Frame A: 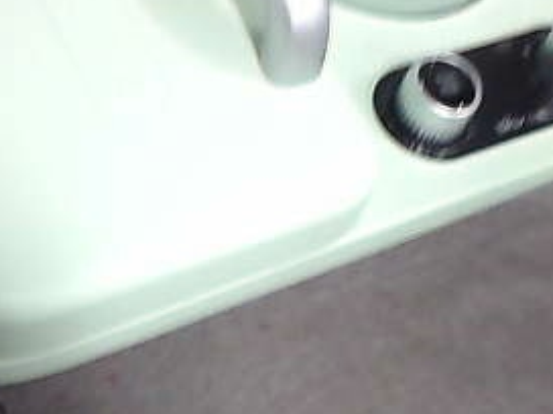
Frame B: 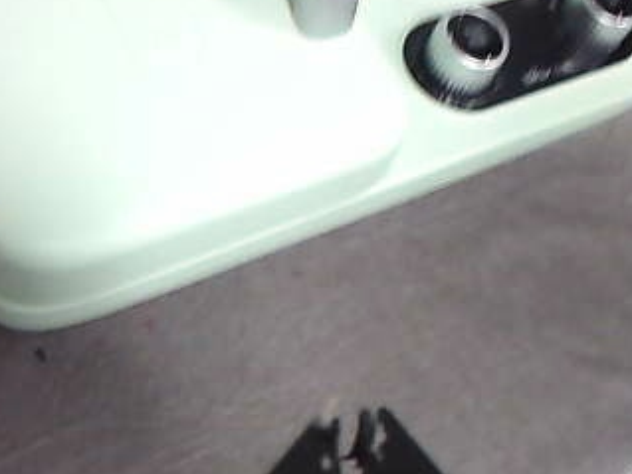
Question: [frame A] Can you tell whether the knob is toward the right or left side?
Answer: right

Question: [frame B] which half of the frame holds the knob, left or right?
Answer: right

